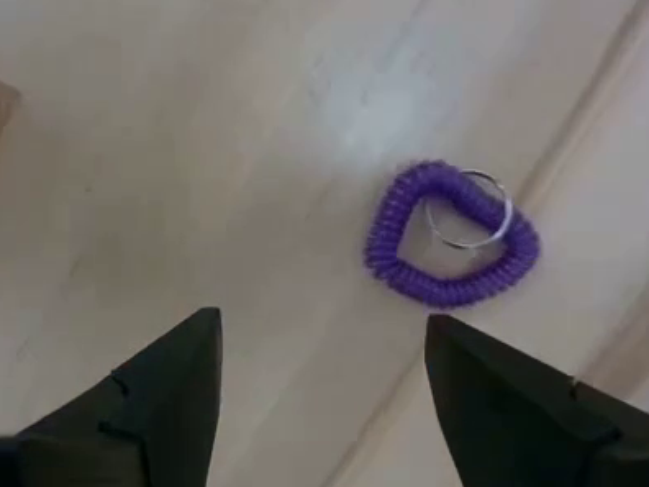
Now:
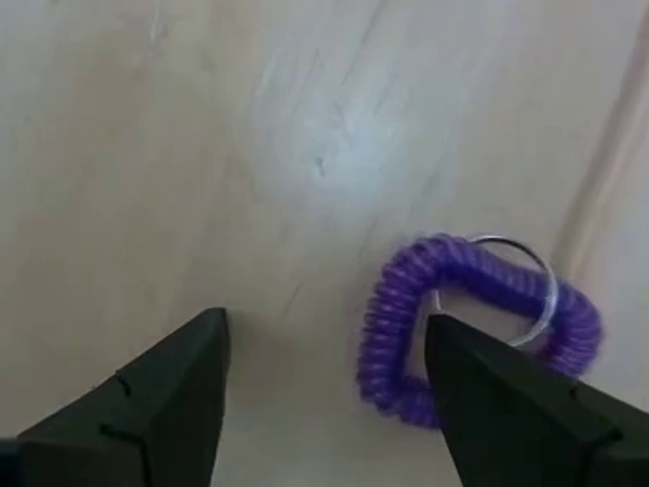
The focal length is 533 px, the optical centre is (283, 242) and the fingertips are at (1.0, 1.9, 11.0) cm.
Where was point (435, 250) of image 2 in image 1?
[434, 170]
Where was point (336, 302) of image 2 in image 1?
[357, 198]
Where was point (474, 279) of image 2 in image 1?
[456, 196]
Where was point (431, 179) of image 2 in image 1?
[440, 123]
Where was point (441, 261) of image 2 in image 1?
[436, 179]
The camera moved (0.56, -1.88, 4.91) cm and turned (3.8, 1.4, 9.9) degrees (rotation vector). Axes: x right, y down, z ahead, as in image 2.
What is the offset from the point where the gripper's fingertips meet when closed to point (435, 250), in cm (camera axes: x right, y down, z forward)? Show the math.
Match in image 1: (434, 170)
Lens distortion: small
Corrected for the turn = (434, 170) rotated by (-3.8, -1.4, -9.9) degrees = (408, 183)
Parallax in y = 183 - 250 = -67 px
Pixels from centre = 183 - 242 = -59 px
Depth = (focal length * move down - pixels from centre * move ahead) / parallax = (533 * (-1.88) - (-59) * 4.91) / (-67) = (-1002.04 - (-289.69)) / (-67) = -712.35 / (-67) = 10.6 cm
Right of the camera = (x - centre x) * depth / focal length = (435 - 283) * 10.6 / 533 = 3.0 cm
Down from the camera = (y - centre y) * depth / focal length = (250 - 242) * 10.6 / 533 = 0.2 cm
From the fingertips = (right, down, depth) - fingertips = (3.0, 0.2, 10.6) - (1.0, 1.9, 11.0) = (2.0, -1.7, -0.4) cm
Between the fingers? maybe
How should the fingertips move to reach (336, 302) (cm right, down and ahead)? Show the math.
Match in image 1: (357, 198)
Lens distortion: small
Corrected for the turn = (357, 198) rotated by (-3.8, -1.4, -9.9) degrees = (338, 223)
Parallax in y = 223 - 302 = -79 px
Pixels from centre = 223 - 242 = -19 px
Depth = (focal length * move down - pixels from centre * move ahead) / parallax = (533 * (-1.88) - (-19) * 4.91) / (-79) = (-1002.04 - (-93.29)) / (-79) = -908.75 / (-79) = 11.5 cm
Right of the camera = (x - centre x) * depth / focal length = (336 - 283) * 11.5 / 533 = 1.1 cm
Down from the camera = (y - centre y) * depth / focal length = (302 - 242) * 11.5 / 533 = 1.3 cm
From the fingertips = (right, down, depth) - fingertips = (1.1, 1.3, 11.5) - (1.0, 1.9, 11.0) = (0.1, -0.6, 0.5) cm
Between the fingers? maybe
